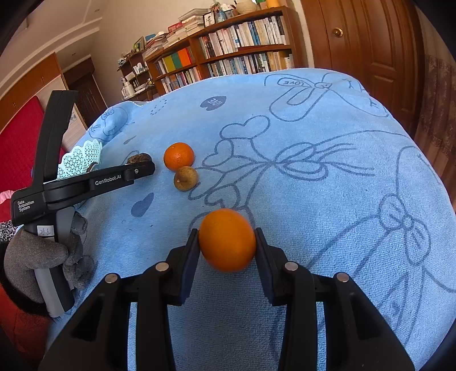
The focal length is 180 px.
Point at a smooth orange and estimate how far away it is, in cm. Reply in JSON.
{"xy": [227, 240], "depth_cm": 9.7}
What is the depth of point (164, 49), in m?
1.223
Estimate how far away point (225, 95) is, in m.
0.380
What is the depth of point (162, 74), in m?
1.615
